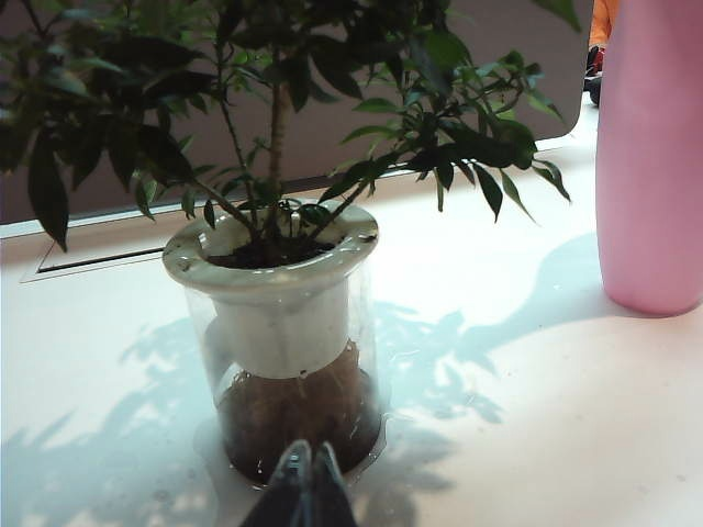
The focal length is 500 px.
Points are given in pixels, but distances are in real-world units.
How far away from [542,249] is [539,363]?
19.1 cm

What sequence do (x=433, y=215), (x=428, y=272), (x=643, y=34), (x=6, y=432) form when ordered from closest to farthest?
(x=643, y=34) → (x=6, y=432) → (x=428, y=272) → (x=433, y=215)

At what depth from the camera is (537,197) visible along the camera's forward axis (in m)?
0.65

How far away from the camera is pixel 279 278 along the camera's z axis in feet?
0.72

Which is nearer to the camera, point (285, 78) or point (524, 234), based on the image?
point (285, 78)

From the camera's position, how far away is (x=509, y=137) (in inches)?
8.51

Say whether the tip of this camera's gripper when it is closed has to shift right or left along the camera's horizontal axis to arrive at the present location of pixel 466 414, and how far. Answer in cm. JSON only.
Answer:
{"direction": "right", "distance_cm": 7.8}

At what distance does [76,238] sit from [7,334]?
220 mm

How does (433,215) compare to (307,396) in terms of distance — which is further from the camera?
(433,215)

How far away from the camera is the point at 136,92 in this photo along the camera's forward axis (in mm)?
158

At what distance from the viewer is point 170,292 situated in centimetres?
50.1

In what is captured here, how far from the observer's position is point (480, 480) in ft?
0.92

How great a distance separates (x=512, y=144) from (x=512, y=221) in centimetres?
39.6

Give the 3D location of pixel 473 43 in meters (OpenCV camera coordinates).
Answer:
(0.160, -0.314, 0.711)

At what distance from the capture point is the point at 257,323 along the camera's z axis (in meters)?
0.24

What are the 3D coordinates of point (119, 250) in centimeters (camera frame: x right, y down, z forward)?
(-28.9, -1.7, 60.0)

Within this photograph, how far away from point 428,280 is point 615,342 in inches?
6.66

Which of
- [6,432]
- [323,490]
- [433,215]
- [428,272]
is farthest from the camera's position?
[433,215]

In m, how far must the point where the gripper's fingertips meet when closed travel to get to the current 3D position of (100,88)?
0.12

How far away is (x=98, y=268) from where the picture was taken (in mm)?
563

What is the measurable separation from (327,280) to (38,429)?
0.26 meters

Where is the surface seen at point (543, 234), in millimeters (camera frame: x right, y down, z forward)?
(202, -34, 555)

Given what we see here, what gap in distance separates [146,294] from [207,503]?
274 millimetres

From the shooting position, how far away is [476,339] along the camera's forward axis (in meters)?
0.40

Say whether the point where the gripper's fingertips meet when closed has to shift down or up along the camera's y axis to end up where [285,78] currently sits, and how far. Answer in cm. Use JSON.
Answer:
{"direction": "up", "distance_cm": 9.7}

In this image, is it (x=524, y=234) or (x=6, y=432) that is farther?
(x=524, y=234)

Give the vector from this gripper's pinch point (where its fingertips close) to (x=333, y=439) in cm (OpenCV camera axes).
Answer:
(-0.6, 6.1, 18.7)
